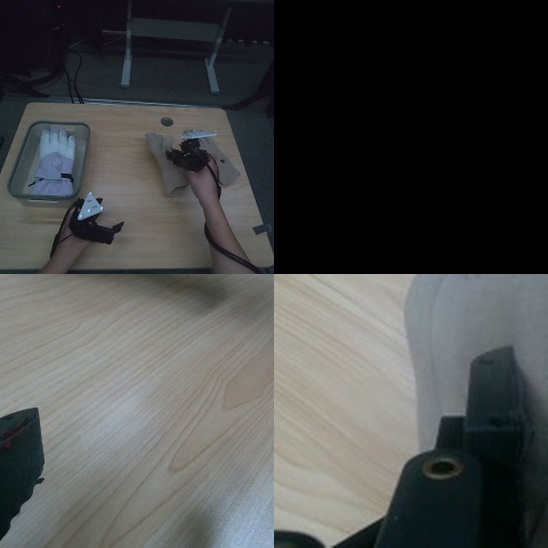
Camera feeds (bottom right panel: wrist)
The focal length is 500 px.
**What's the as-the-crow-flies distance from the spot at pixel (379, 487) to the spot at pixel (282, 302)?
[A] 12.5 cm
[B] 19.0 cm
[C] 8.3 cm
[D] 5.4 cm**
[A]

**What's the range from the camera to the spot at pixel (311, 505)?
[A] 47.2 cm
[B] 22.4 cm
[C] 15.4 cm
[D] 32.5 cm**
[B]

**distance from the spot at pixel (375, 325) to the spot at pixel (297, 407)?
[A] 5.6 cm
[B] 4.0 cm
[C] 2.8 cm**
[A]

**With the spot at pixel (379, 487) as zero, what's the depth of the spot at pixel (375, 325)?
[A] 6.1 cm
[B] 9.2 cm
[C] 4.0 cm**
[C]

